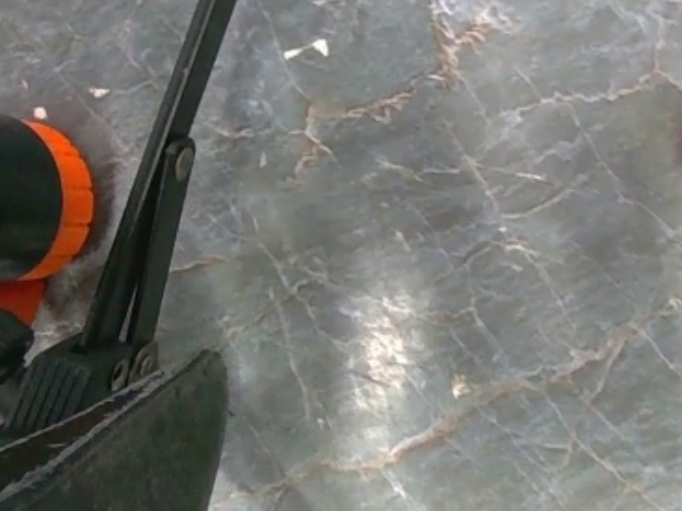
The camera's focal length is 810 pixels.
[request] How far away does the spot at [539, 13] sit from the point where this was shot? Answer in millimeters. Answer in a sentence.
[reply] From where the picture was taken, the spot at [539, 13] is about 150 mm away.
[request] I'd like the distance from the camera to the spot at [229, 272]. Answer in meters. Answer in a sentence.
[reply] Seen from the camera, the spot at [229, 272] lies at a depth of 0.174 m.
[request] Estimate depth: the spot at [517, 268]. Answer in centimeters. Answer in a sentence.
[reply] The spot at [517, 268] has a depth from the camera of 16.0 cm.
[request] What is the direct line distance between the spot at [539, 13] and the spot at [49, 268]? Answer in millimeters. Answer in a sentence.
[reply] The actual distance between the spot at [539, 13] and the spot at [49, 268] is close to 108 mm.
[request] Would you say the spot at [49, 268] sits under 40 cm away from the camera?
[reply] yes
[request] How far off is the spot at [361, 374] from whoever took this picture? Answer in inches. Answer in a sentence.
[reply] From the viewpoint of this photo, the spot at [361, 374] is 6.7 in away.
